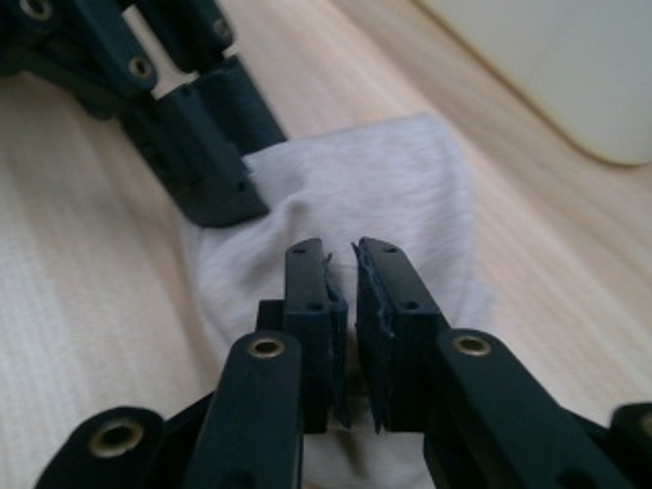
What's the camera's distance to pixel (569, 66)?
176 millimeters

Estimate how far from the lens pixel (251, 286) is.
100 millimeters

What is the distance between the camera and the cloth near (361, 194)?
110 millimeters

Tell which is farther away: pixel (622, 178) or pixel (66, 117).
pixel (622, 178)

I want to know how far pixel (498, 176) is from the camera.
176 millimeters

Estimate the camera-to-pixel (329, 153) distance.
115 millimeters

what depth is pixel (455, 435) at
67 millimeters

